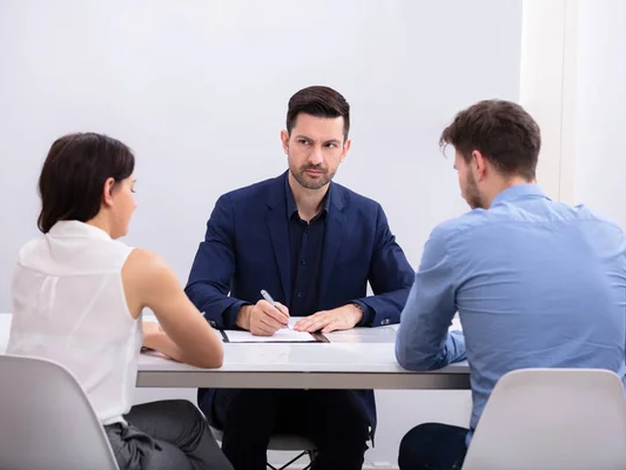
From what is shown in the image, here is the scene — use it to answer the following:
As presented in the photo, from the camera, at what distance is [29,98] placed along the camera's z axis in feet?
13.6

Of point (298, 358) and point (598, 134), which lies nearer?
point (298, 358)

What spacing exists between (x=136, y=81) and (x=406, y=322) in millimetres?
2275

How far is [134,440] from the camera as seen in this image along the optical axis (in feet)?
7.18

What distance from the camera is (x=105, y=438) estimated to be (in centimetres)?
205

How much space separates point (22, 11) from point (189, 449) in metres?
2.50

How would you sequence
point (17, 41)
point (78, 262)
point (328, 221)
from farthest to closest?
point (17, 41)
point (328, 221)
point (78, 262)

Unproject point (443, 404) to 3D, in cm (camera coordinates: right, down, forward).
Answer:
(60, 78, 445)

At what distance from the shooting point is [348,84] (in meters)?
4.23

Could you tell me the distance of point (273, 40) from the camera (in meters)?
4.21

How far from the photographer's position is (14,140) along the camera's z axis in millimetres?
4148

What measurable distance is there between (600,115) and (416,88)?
82 centimetres

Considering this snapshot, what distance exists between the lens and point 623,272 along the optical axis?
230 cm

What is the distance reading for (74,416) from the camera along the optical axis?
203cm

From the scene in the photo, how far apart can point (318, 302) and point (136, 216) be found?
1283 millimetres

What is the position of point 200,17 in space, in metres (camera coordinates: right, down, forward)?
(-0.49, -0.94, 4.18)

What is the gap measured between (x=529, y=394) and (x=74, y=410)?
3.13 feet

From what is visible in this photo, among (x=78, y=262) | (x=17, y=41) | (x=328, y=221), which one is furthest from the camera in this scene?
(x=17, y=41)

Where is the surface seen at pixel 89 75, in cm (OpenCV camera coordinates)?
(-96, -69, 416)

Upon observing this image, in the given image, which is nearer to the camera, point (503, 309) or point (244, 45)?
point (503, 309)

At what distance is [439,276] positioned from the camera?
227 centimetres

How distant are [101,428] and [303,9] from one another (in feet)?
8.57

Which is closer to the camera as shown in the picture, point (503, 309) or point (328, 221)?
point (503, 309)
